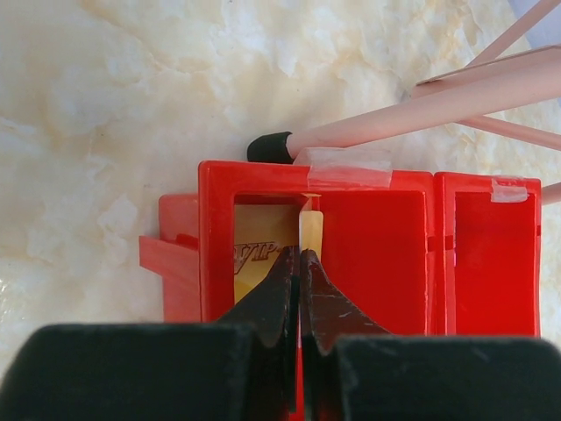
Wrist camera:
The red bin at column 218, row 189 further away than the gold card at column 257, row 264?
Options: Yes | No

No

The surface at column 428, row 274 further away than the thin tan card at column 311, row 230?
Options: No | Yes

No

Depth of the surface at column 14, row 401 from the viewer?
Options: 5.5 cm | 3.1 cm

3.1 cm

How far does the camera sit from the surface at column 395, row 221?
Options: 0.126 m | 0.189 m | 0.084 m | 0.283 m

0.189 m

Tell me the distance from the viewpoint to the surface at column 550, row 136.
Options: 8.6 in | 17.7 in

8.6 in

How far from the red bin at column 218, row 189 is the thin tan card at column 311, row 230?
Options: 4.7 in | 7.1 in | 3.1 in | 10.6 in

4.7 in

